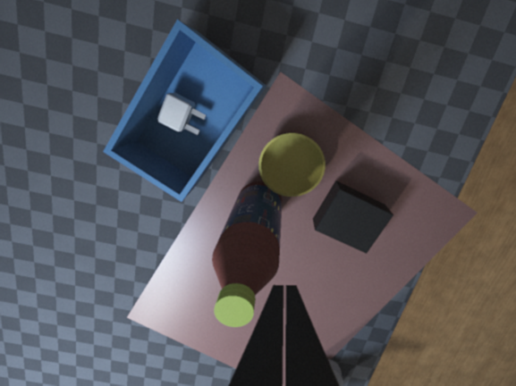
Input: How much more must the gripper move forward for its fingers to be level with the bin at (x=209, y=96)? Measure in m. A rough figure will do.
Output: Approximately 0.26 m.
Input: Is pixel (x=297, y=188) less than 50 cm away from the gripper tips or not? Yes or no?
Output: yes
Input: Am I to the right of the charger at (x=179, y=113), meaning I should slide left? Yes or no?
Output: yes
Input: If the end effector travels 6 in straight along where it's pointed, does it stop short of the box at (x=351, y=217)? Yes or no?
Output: yes
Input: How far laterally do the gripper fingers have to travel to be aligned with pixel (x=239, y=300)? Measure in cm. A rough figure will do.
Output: My estimate is 3 cm left.
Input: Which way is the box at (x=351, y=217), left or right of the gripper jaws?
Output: Right!
